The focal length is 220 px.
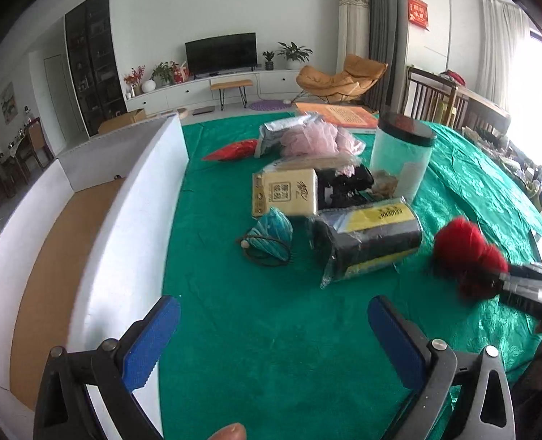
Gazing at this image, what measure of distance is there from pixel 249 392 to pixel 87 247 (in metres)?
0.294

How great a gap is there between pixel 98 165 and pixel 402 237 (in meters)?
0.511

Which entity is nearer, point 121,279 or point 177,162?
point 121,279

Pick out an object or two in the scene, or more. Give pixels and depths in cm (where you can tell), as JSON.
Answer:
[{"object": "pink mesh sponge", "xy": [317, 138]}, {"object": "tissue pack", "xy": [287, 195], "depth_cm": 24.3}, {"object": "white box", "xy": [140, 215], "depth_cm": 18.5}, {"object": "black lid", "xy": [407, 130], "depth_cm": 21.2}, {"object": "red pouch", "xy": [233, 149], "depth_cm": 35.6}, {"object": "silver pouch", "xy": [280, 132], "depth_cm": 33.1}]

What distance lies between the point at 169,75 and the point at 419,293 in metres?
3.130

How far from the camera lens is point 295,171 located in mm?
247

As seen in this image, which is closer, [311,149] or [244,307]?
[244,307]

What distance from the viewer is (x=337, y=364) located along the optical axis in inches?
5.85

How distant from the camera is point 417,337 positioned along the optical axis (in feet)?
0.209

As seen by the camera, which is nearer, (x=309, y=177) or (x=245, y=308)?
(x=245, y=308)

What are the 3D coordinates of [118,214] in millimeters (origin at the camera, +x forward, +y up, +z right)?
(144, 6, -119)

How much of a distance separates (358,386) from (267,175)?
234mm

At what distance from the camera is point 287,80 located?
236.8 cm

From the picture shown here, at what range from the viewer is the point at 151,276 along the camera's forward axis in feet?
0.621

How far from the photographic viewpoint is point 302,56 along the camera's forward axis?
2241 mm

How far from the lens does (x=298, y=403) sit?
126 millimetres

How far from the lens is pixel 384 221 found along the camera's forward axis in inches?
7.46

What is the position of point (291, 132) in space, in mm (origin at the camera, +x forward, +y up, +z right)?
(324, 135, 32)
